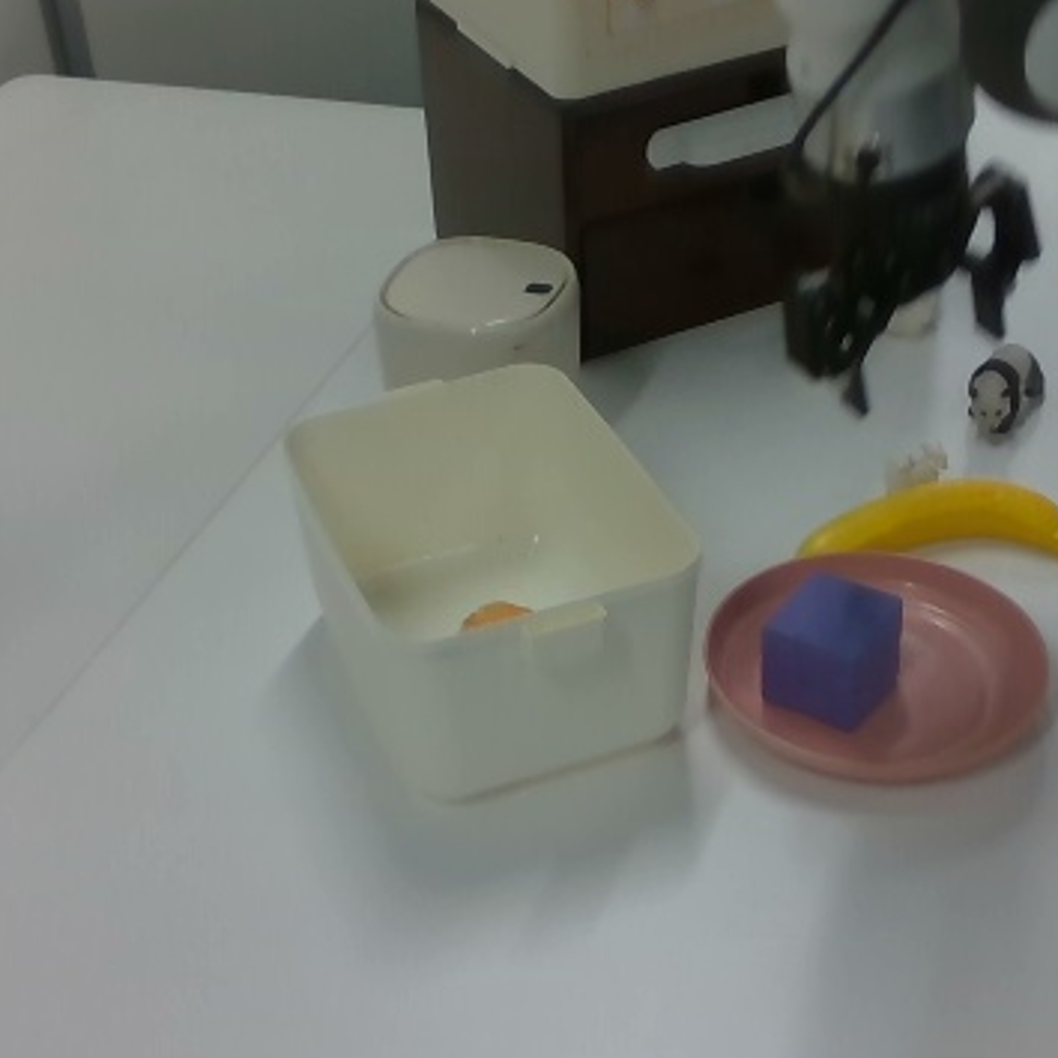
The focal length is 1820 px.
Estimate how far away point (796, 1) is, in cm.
85.4
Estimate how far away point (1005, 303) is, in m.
1.04
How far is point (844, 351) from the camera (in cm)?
99.9
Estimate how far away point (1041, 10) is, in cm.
74.5
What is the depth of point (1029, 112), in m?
0.79
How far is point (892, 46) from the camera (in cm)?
85.6
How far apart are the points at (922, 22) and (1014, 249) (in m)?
0.20
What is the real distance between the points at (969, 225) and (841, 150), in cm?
11.8
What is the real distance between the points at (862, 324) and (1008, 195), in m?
0.10
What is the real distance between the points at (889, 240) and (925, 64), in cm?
10.4
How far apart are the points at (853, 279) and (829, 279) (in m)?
0.01
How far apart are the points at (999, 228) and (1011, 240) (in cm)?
0.9
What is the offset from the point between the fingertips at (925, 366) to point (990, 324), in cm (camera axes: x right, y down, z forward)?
3.7, -2.4, -0.4
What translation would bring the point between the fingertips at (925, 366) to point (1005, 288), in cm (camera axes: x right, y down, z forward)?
4.1, -4.2, -1.9
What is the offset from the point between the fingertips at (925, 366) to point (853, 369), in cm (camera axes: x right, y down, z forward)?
-4.9, 0.5, -4.1
